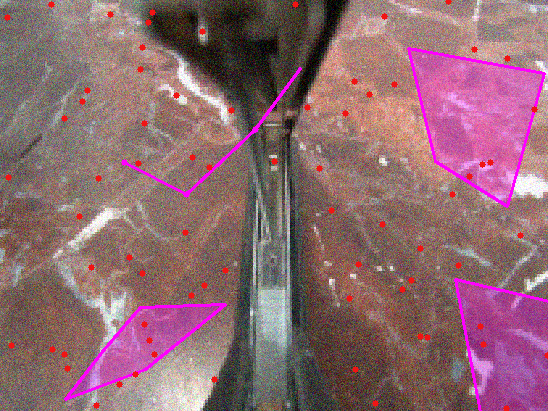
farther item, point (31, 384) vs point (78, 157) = point (78, 157)
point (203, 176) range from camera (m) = 0.162
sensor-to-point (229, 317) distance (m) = 0.124
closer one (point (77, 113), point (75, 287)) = point (75, 287)
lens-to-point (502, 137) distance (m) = 0.151
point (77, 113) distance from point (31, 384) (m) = 0.192
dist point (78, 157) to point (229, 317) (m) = 0.172
